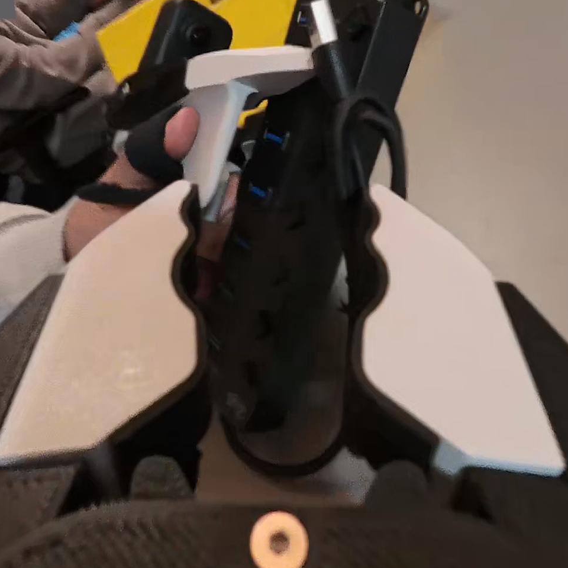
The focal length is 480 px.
What's the camera's distance to the black hub at (268, 322) in millimeters?
The camera is 173 millimeters from the black hub at (268, 322).
Depth ordering question: point (558, 241) in front of point (171, 403) relative to the camera? (yes/no)
No
What's the z-distance of point (111, 294) from the camera in millimeters?
The depth is 89 millimeters.
